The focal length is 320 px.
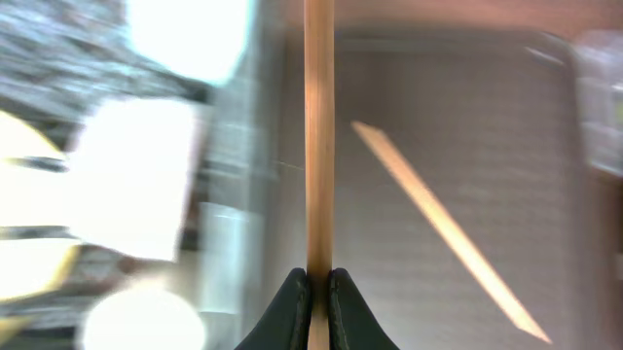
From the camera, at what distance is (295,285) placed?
0.08 m

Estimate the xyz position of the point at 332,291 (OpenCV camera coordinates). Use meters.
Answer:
(0.005, 0.029, 0.078)

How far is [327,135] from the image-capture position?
0.08 m

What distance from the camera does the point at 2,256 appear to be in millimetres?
203

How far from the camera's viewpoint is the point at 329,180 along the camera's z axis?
0.08m

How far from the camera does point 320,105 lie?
79 millimetres

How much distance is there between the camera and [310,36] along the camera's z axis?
0.08m

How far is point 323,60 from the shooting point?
77 mm

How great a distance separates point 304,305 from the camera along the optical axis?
76 millimetres

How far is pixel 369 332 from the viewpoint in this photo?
59 mm
